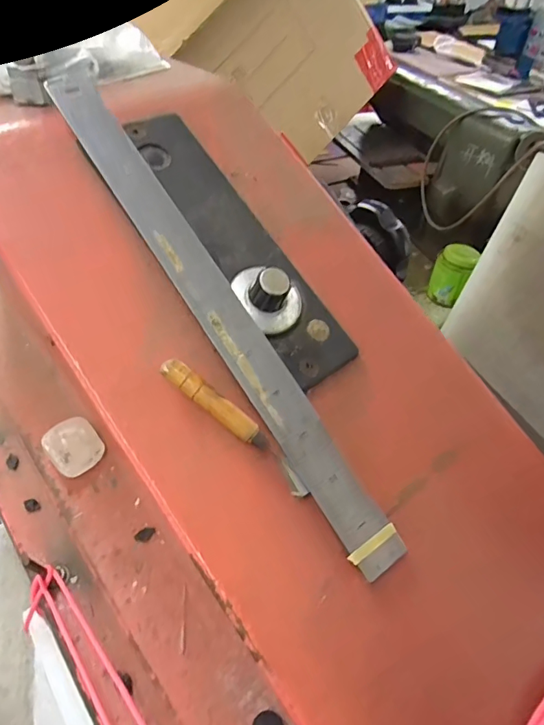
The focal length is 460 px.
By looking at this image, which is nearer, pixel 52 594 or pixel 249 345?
pixel 249 345

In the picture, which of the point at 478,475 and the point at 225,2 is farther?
the point at 225,2

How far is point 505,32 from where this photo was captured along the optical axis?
2166 millimetres

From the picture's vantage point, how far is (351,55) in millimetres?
1108

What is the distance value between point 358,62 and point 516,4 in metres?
1.545

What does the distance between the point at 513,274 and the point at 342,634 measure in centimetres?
66.5

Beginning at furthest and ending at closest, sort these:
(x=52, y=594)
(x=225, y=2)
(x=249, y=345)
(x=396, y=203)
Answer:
(x=396, y=203) → (x=225, y=2) → (x=52, y=594) → (x=249, y=345)

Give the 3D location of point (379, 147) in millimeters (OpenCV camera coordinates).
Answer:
(315, -628, 1342)

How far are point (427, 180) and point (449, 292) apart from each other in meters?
0.335

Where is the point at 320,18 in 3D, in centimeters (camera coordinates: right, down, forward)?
(11.0, -77.7, 103.6)

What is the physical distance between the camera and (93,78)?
1.067 ft

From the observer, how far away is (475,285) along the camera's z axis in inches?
31.10

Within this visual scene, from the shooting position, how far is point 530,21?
210.8cm

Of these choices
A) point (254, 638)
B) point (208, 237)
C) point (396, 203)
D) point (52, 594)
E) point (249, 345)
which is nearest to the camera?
point (254, 638)

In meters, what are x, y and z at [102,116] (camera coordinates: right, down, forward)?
(-0.101, -0.146, 0.271)

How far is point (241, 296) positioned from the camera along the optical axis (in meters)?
0.250

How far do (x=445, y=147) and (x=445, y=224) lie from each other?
0.184 m

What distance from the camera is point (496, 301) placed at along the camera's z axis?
743 millimetres

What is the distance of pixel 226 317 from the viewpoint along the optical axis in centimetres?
24.4

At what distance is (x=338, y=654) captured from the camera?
0.667ft

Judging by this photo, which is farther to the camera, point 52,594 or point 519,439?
point 52,594

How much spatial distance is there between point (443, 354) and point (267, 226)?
0.139m

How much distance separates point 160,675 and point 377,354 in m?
0.228
